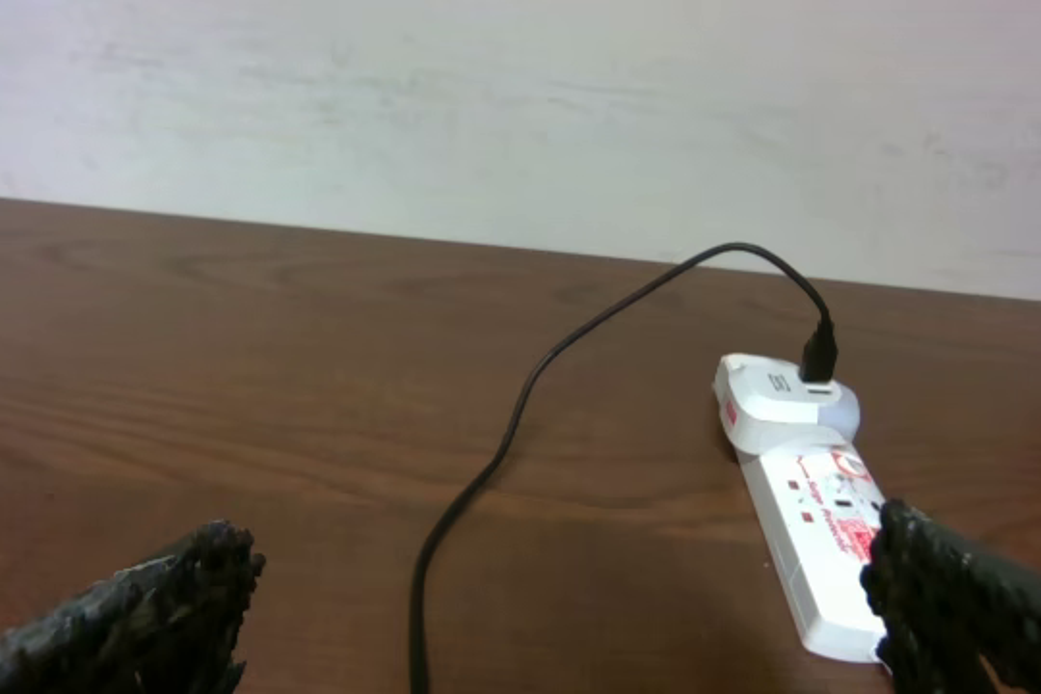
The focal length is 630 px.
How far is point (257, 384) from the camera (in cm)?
39.4
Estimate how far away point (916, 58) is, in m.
0.519
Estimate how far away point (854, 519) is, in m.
0.302
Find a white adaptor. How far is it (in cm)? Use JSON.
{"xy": [789, 417], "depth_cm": 32.9}
